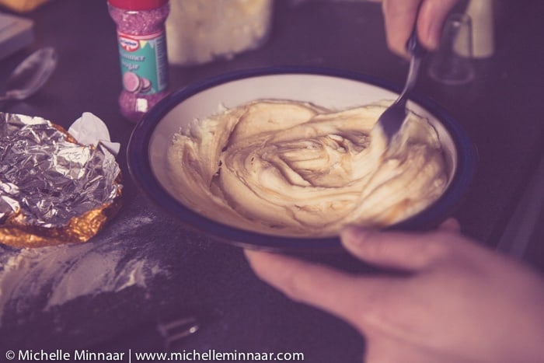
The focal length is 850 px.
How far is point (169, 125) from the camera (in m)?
0.58
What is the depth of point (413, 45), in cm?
61.0
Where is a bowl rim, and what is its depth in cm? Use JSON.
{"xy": [270, 240], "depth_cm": 47.2}
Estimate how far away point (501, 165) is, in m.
0.62
